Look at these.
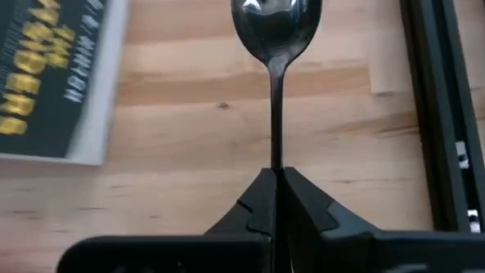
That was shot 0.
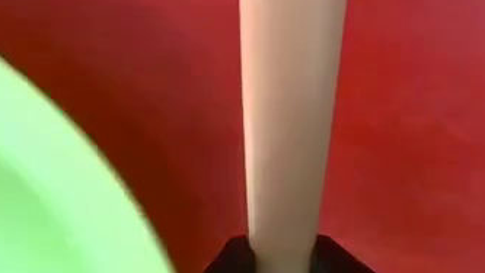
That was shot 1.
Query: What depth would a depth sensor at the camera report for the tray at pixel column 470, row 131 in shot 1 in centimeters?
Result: ~13.7 centimetres.
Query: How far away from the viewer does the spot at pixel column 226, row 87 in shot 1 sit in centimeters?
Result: ~14.7 centimetres.
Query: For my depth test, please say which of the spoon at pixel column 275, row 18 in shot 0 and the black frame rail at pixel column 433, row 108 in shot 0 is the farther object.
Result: The black frame rail.
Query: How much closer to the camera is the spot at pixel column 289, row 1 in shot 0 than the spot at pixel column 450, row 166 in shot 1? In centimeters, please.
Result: 4.6 centimetres.
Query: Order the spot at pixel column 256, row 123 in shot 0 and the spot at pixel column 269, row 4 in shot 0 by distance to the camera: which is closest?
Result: The spot at pixel column 269, row 4 in shot 0.
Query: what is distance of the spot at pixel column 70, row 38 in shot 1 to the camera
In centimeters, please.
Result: ~15.3 centimetres.
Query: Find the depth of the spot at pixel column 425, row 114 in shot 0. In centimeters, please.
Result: ~15.9 centimetres.
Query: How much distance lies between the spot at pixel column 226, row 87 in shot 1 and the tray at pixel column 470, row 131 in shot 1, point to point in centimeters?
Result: ~7.3 centimetres.
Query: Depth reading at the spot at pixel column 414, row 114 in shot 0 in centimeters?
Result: ~16.4 centimetres.
